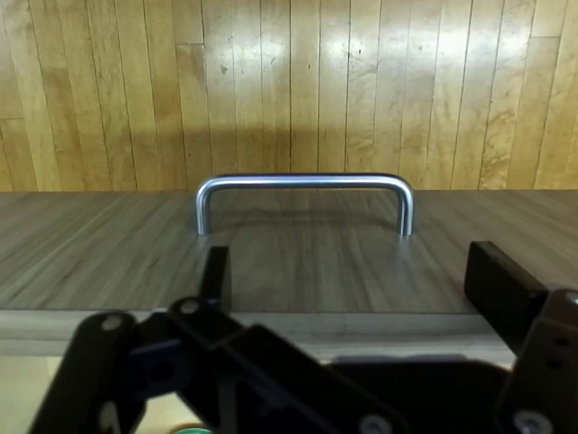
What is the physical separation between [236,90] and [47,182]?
478 millimetres

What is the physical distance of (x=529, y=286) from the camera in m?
0.131

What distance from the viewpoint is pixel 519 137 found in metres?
0.963

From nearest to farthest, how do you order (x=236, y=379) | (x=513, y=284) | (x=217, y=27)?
(x=236, y=379) → (x=513, y=284) → (x=217, y=27)

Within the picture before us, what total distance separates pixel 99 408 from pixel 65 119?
99.8cm

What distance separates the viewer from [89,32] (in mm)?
880

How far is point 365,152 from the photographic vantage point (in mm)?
978

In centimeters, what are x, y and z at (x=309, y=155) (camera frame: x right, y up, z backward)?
(4.4, 13.5, -98.0)

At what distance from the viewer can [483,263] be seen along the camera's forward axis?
153mm

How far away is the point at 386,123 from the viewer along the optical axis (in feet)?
3.145

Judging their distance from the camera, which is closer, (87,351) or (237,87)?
(87,351)

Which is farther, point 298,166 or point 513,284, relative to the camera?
point 298,166

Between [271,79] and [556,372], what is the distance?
35.57 inches

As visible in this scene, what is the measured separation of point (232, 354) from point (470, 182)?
0.998 m

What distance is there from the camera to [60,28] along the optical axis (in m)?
0.872

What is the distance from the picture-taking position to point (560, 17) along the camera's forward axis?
0.888 meters

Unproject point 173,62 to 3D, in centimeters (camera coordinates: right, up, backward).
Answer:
(-24.1, 32.2, -91.1)

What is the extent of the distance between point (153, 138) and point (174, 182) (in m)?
0.106

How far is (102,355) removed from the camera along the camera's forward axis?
3.70 inches

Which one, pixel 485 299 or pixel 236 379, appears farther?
pixel 485 299

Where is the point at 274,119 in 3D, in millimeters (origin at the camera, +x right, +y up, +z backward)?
(-32, 212, -955)

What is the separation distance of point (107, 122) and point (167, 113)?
0.440ft

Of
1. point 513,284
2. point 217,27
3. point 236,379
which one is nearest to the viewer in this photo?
point 236,379
